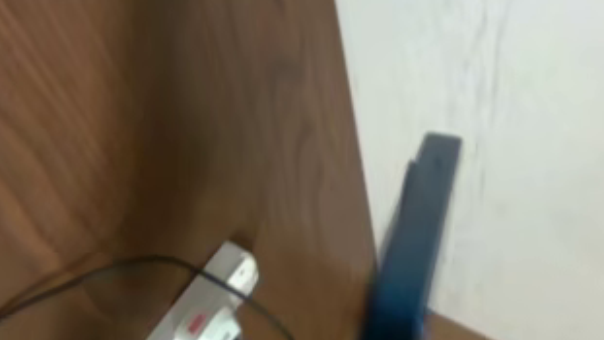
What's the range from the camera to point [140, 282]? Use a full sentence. The z-distance from the camera to point [140, 282] is 50.9 centimeters.
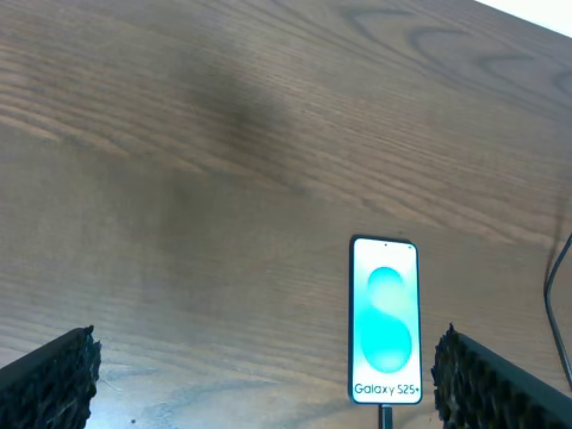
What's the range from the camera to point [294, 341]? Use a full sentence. The z-distance from the camera to point [294, 341] is 36.0 centimeters.
